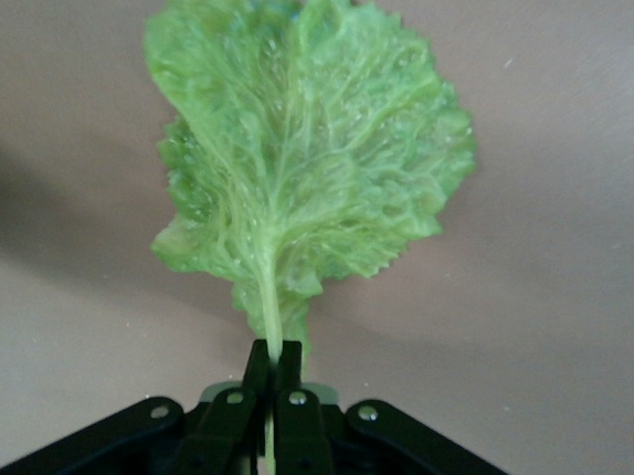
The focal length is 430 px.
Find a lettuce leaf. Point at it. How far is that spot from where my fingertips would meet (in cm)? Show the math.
Where the fingertips would meet: pixel (279, 367), depth: about 16.4 cm
Lettuce leaf: pixel (318, 146), depth: about 14.3 cm
Forward = object depth - fingertip depth = 14.3 - 16.4 = -2.1 cm
Right of the fingertips: about 1.4 cm
Down from the fingertips: about -8.2 cm
Distance = sqrt(forward^2 + right^2 + down^2) = sqrt((-2.1)^2 + 1.4^2 + (-8.2)^2) = 8.6 cm
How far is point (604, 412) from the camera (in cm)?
18.0
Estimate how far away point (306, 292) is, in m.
0.16
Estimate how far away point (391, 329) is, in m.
0.18
